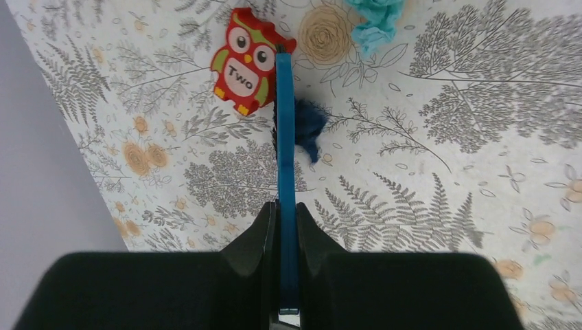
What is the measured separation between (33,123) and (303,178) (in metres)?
0.393

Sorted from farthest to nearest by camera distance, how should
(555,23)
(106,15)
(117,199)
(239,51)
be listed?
(117,199) → (106,15) → (239,51) → (555,23)

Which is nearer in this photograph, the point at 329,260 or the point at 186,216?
the point at 329,260

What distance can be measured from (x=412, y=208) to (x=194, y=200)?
0.792 feet

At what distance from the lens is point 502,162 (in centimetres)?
19.2

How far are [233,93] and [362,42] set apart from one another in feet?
0.338

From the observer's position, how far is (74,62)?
0.332 metres

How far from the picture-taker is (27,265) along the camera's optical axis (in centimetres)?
40.4

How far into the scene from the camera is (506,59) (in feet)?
0.549

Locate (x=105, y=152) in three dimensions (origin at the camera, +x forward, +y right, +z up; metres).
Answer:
(0.387, -0.247, 0.021)

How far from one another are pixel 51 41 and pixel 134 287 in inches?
16.67

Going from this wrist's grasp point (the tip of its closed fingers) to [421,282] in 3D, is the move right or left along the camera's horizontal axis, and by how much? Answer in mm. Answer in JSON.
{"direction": "right", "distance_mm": 16}

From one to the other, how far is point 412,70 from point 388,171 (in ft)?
0.252

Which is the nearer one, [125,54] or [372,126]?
[372,126]

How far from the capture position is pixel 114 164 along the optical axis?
39.1 centimetres

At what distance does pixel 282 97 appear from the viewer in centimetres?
15.1

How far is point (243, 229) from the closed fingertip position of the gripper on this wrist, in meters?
0.201

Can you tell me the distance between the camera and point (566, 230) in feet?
0.637

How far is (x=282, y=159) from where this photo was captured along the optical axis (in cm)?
14.7

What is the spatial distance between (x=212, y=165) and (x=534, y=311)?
309 mm

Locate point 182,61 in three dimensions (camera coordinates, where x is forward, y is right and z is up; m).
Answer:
(0.266, -0.099, 0.096)

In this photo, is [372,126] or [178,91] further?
[178,91]

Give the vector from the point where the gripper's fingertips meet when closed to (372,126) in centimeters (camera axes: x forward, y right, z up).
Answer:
(7.0, 6.1, 4.9)

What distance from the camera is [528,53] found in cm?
16.2

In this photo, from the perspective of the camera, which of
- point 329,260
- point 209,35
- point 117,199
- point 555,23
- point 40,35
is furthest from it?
point 117,199

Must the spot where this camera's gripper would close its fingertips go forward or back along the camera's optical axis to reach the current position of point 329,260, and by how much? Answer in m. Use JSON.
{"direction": "back", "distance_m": 0.113}

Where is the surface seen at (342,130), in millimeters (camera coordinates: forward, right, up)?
(230, 39, 29)
